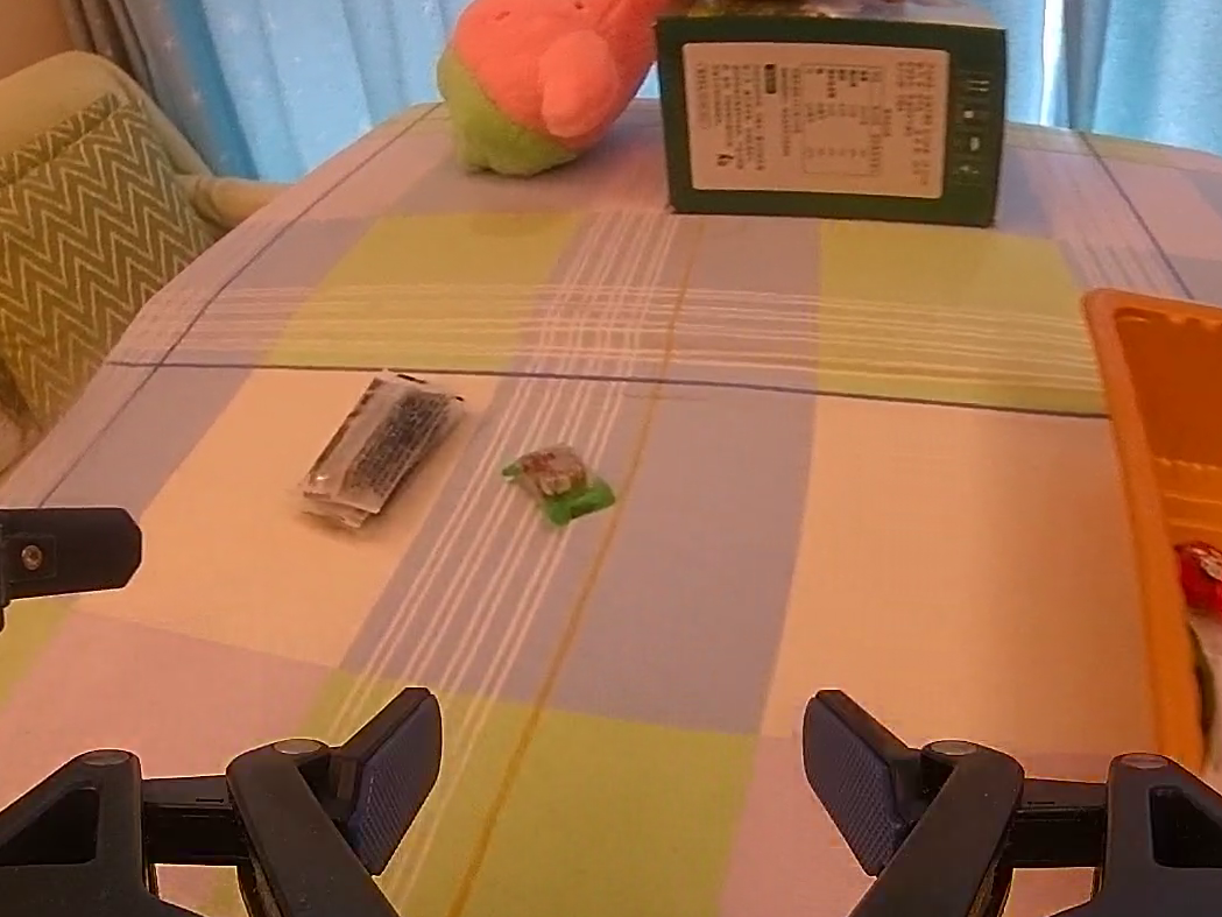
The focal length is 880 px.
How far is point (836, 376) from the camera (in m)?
0.385
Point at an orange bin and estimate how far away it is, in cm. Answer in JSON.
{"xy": [1196, 381], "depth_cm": 30.2}
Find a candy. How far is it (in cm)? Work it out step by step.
Pixel: (562, 486)
Opposite edges: (528, 453), (590, 514)
Size in the image = √((590 − 528)² + (514 − 453)²) = 87 px
Actual size ≈ 3.4 cm
Distance from the camera = focal length × actual size / size in the image = 880 × 3.4 / 87 = 34.4 cm
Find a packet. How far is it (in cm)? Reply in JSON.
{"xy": [387, 453], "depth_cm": 34.9}
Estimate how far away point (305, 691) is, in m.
0.289
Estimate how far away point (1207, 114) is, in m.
0.603
